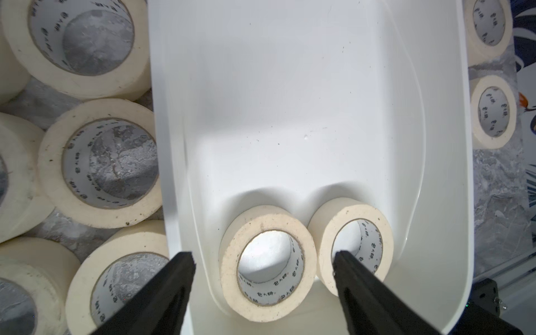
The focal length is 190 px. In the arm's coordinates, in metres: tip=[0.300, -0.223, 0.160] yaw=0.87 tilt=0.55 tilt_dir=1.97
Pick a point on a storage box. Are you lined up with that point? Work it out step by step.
Storage box: at (304, 100)
Going straight down, the gripper lands at: (232, 202)
Offset right in the image ≈ 0.099 m
Offset up in the image ≈ 0.127 m
Image right, in the arm's axes = (cos(yaw), sin(yaw)) = (cos(0.87), sin(0.87)) = (0.645, 0.764)
Image up, in the arm's axes = (-sin(yaw), cos(yaw)) = (-0.764, 0.645)
Move = offset right · image right + offset up · image up = 0.099 · (0.645, 0.764) + 0.127 · (-0.764, 0.645) = (-0.033, 0.158) m
Goal = tip + move = (0.300, -0.223) + (-0.033, 0.158) = (0.267, -0.065) m
Length of the move = √((-0.033)² + 0.158²) = 0.161 m
Lined up (within 0.02 m)? 0.161 ≥ 0.02, so no
